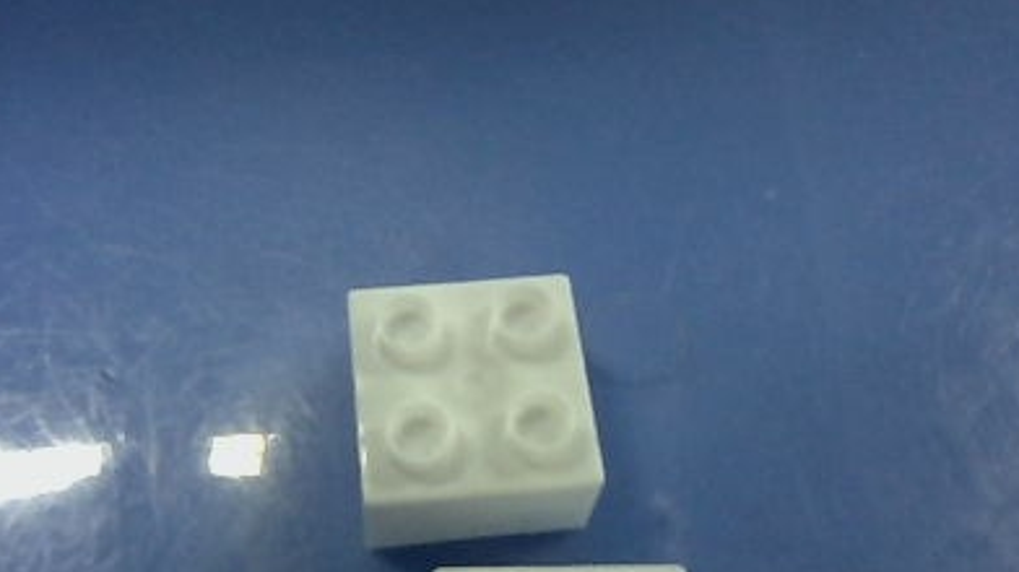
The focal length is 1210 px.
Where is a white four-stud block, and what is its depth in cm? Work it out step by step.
Location: (471, 386)
Opposite edges: (467, 281), (485, 533)
Size in pixels = √((485 − 467)² + (533 − 281)²) = 253 px
True size ≈ 3.5 cm
Depth = focal length × true size / size in pixels = 1210 × 3.5 / 253 = 16.7 cm
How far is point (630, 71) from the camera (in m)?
0.215
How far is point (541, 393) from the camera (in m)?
0.161
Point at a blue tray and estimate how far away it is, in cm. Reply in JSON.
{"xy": [846, 22], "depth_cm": 22.2}
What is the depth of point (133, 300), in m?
0.188
